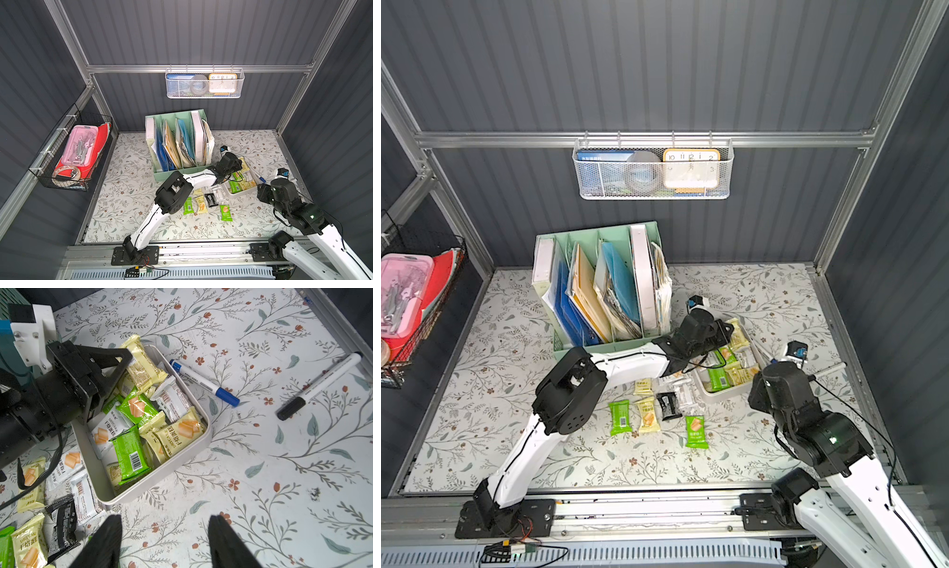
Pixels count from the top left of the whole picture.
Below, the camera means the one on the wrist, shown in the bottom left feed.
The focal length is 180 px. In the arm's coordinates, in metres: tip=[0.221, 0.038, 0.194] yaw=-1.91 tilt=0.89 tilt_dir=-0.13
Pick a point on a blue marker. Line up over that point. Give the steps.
Blue marker: pixel (205, 381)
Where the gripper would land: (200, 511)
Offset right in the picture ≈ 0.021 m
Offset up in the picture ≈ 0.189 m
Picture right, in the arm's axes = (cos(yaw), sin(yaw)) = (cos(-1.91), sin(-1.91)) = (-0.333, -0.943)
Picture up, in the arm's axes = (-sin(yaw), cos(yaw)) = (0.943, -0.333)
Move = offset right · picture right + offset up · picture up = 0.021 · (-0.333, -0.943) + 0.189 · (0.943, -0.333) = (0.171, -0.083) m
New position = tip + move = (0.221, 0.038) + (0.171, -0.083) = (0.392, -0.045) m
Distance to move = √(0.171² + (-0.083)²) = 0.190 m
Already lined up (within 0.02 m)? 0.190 ≥ 0.02, so no
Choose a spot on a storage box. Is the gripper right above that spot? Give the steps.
Storage box: pixel (146, 482)
Where the gripper would land: (200, 511)
Offset right in the picture ≈ -0.068 m
Offset up in the picture ≈ 0.036 m
Picture right, in the arm's axes = (cos(yaw), sin(yaw)) = (cos(-1.91), sin(-1.91)) = (-0.333, -0.943)
Picture up, in the arm's axes = (-sin(yaw), cos(yaw)) = (0.943, -0.333)
Move = offset right · picture right + offset up · picture up = -0.068 · (-0.333, -0.943) + 0.036 · (0.943, -0.333) = (0.057, 0.052) m
New position = tip + move = (0.221, 0.038) + (0.057, 0.052) = (0.278, 0.090) m
Distance to move = √(0.057² + 0.052²) = 0.077 m
Lined up (within 0.02 m)? 0.077 ≥ 0.02, so no
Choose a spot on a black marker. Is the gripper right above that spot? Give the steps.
Black marker: pixel (318, 390)
Where the gripper would land: (200, 511)
Offset right in the picture ≈ 0.179 m
Offset up in the picture ≈ 0.151 m
Picture right, in the arm's axes = (cos(yaw), sin(yaw)) = (cos(-1.91), sin(-1.91)) = (-0.333, -0.943)
Picture up, in the arm's axes = (-sin(yaw), cos(yaw)) = (0.943, -0.333)
Move = offset right · picture right + offset up · picture up = 0.179 · (-0.333, -0.943) + 0.151 · (0.943, -0.333) = (0.083, -0.219) m
New position = tip + move = (0.221, 0.038) + (0.083, -0.219) = (0.304, -0.181) m
Distance to move = √(0.083² + (-0.219)²) = 0.234 m
Lined up (within 0.02 m)? 0.234 ≥ 0.02, so no
